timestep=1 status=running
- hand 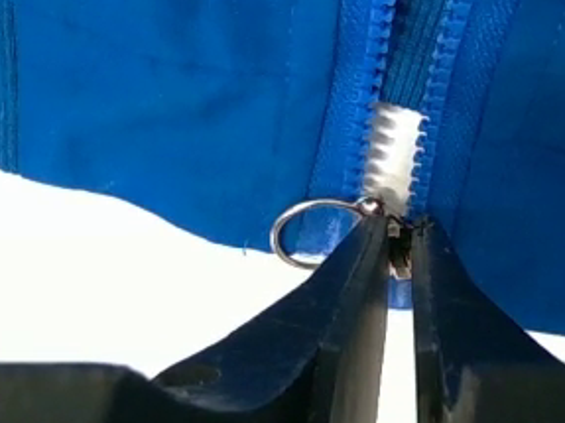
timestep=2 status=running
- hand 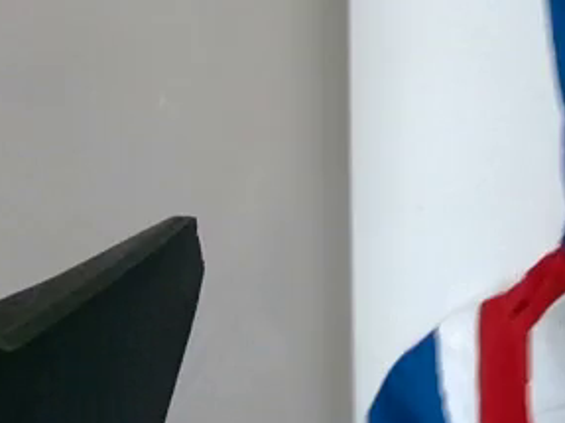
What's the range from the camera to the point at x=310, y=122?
78.3 cm
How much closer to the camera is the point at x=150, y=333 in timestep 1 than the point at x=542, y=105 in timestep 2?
24.7 cm
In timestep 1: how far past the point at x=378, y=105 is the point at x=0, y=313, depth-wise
5.8 cm
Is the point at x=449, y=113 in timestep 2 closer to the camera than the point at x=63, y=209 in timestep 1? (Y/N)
N
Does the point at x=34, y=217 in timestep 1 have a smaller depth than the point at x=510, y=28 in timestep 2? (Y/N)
Y
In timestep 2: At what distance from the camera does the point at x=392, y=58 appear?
64.2 cm
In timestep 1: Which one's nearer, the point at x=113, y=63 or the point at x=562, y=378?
the point at x=562, y=378
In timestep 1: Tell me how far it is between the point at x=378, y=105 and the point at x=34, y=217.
8.4 cm
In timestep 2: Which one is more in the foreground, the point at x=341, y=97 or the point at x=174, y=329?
the point at x=174, y=329
